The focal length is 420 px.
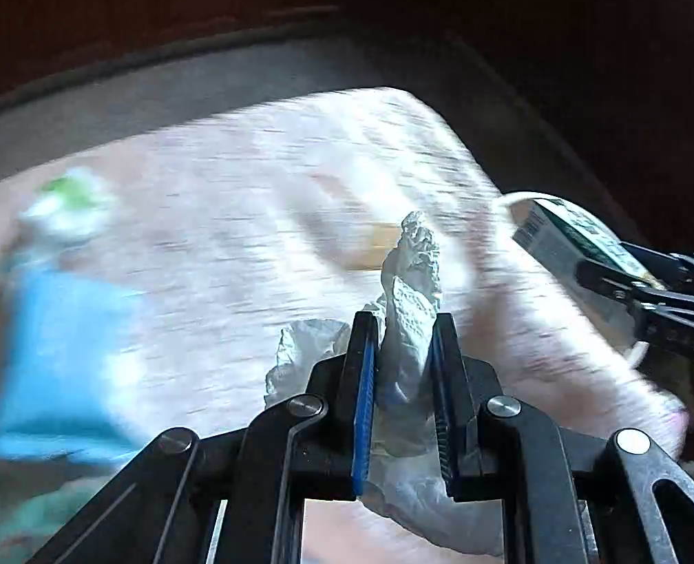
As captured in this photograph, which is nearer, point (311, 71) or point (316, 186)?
point (316, 186)

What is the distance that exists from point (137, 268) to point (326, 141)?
0.657ft

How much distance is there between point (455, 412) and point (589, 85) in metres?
1.371

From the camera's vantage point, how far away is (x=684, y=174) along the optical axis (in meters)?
0.891

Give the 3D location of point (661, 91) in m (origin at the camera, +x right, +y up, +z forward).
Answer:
(0.869, 0.511, 0.852)

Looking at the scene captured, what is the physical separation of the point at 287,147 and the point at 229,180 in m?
0.063

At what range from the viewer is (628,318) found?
0.599 ft

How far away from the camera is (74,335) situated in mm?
195

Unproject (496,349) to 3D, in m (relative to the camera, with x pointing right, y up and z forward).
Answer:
(0.107, -0.051, 0.294)

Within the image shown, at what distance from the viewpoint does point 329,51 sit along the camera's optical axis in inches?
52.61

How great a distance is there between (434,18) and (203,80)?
3.327ft

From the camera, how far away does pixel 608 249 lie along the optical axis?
0.216 meters

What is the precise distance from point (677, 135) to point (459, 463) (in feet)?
4.157

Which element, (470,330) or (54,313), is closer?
(54,313)

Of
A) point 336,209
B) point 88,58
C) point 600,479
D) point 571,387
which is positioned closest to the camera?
point 600,479

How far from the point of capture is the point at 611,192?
115.2cm

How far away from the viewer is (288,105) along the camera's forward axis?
0.389 metres

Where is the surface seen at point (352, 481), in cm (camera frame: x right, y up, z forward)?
(0.0, -3.7, 7.2)

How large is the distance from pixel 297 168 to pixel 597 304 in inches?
10.12

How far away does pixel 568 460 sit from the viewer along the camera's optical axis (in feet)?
0.208

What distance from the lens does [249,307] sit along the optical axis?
0.288 metres

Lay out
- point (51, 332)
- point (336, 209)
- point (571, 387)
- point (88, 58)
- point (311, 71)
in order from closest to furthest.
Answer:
point (51, 332) → point (571, 387) → point (336, 209) → point (88, 58) → point (311, 71)

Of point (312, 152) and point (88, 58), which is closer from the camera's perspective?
point (312, 152)
